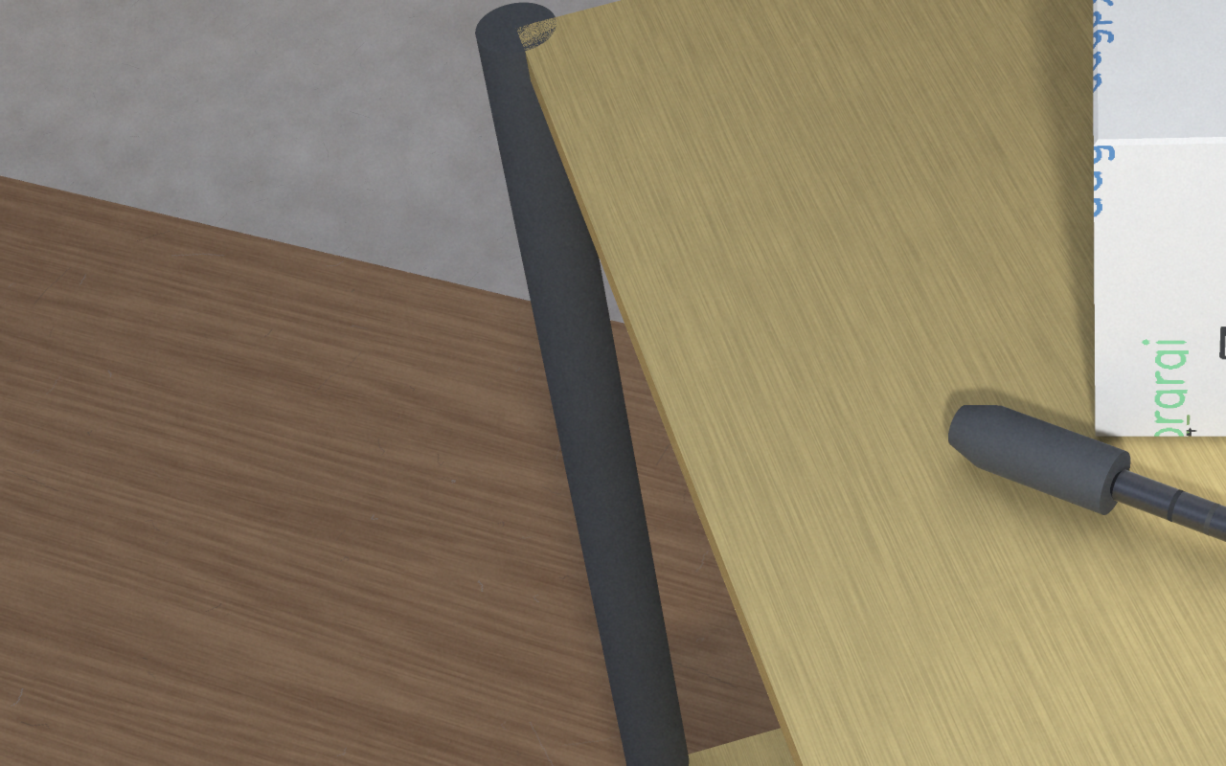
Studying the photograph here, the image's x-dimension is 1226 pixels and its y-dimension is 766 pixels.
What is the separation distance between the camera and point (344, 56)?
2849 millimetres

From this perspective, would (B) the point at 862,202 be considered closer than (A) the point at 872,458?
No

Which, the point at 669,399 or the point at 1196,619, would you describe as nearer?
the point at 1196,619

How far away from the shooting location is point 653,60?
2.119ft

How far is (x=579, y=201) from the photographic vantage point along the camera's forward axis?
2.038 ft

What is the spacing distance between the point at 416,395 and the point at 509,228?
3.873 ft

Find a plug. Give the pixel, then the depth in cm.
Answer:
(1073, 467), 52.0 cm

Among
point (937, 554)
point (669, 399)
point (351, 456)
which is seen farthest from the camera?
point (351, 456)

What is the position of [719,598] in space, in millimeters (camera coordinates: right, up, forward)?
(52, -106, 1320)

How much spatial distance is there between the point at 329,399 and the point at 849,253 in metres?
0.891

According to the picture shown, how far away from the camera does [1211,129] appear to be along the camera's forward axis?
485mm

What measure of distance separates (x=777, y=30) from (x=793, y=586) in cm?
17.6

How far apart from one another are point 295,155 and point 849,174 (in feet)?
7.132

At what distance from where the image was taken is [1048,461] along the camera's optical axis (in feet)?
1.715

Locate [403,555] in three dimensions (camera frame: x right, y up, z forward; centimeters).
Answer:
(-10.6, -8.7, 136.7)

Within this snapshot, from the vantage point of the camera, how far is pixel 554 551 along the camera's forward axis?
4.450ft

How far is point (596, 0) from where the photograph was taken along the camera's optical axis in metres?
2.861

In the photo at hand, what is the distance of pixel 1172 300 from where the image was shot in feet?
1.679
